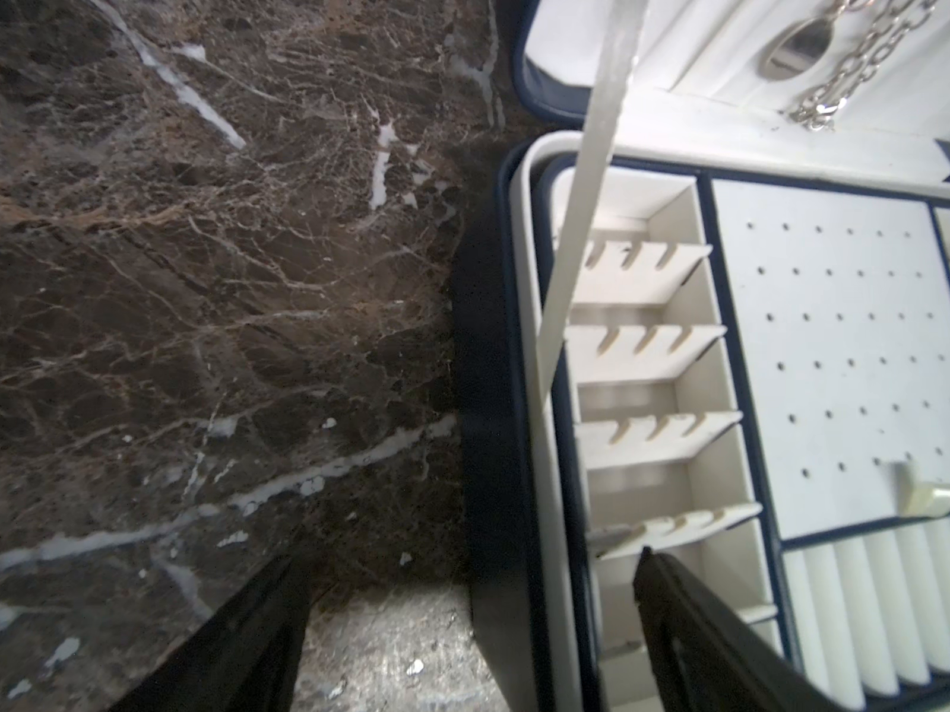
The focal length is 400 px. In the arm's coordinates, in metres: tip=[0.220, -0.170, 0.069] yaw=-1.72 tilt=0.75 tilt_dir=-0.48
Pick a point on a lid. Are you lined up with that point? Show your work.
Lid: at (705, 48)
Spot straight below the gripper: (428, 527)
Error right in the image ≈ 0.066 m
Error up in the image ≈ 0.135 m
Image right, in the arm's axes = (cos(yaw), sin(yaw)) = (cos(-1.72), sin(-1.72)) = (-0.149, -0.989)
Image up, in the arm's axes = (-sin(yaw), cos(yaw)) = (0.989, -0.149)
Move = error right * image right + error up * image up = 0.066 * (-0.149, -0.989) + 0.135 * (0.989, -0.149) = (0.124, -0.085) m
New position = tip + move = (0.220, -0.170) + (0.124, -0.085) = (0.344, -0.255) m
Distance to move = sqrt(0.124^2 + (-0.085)^2) = 0.150 m
Lined up (within 0.02 m)? 0.150 >= 0.02, so no
